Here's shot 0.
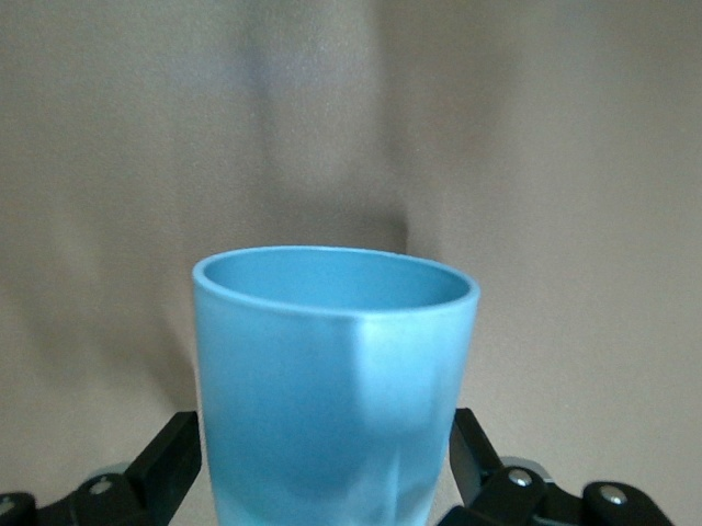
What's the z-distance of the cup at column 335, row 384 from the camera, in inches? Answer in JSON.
{"estimate_in": 3.9}
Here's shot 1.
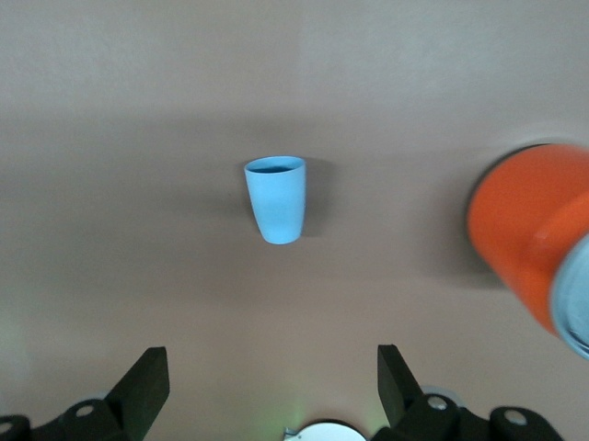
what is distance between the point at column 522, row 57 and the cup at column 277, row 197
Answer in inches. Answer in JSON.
{"estimate_in": 12.9}
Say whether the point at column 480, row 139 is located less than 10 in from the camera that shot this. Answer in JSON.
{"estimate": false}
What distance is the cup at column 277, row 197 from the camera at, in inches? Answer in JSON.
{"estimate_in": 17.3}
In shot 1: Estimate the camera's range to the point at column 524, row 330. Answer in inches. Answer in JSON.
{"estimate_in": 21.3}
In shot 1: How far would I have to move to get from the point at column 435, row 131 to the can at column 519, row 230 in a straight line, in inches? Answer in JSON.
{"estimate_in": 6.4}
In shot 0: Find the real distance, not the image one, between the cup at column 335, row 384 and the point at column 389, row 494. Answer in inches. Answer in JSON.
{"estimate_in": 1.5}
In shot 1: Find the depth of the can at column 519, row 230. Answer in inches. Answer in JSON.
{"estimate_in": 14.0}
